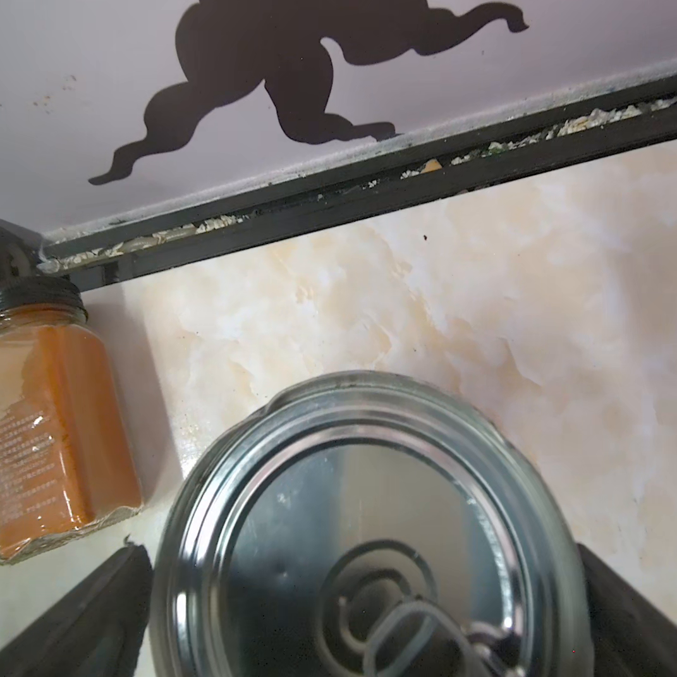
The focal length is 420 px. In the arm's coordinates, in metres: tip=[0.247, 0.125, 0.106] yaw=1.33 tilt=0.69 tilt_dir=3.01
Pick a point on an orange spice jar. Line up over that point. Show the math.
Orange spice jar: at (54, 455)
Spot straight below the gripper: (361, 503)
Error right in the image ≈ -0.118 m
Error up in the image ≈ 0.022 m
Image right, in the arm's axes = (cos(yaw), sin(yaw)) = (cos(1.33), sin(1.33)) = (0.238, 0.971)
Image up, in the arm's axes = (-sin(yaw), cos(yaw)) = (-0.971, 0.238)
Move = error right * image right + error up * image up = -0.118 * (0.238, 0.971) + 0.022 * (-0.971, 0.238) = (-0.049, -0.109) m
Target = tip + move = (0.247, 0.125) + (-0.049, -0.109) = (0.198, 0.016) m
Length of the move = sqrt((-0.049)^2 + (-0.109)^2) = 0.120 m
Lined up before moving (within 0.02 m)? 0.120 >= 0.02, so no
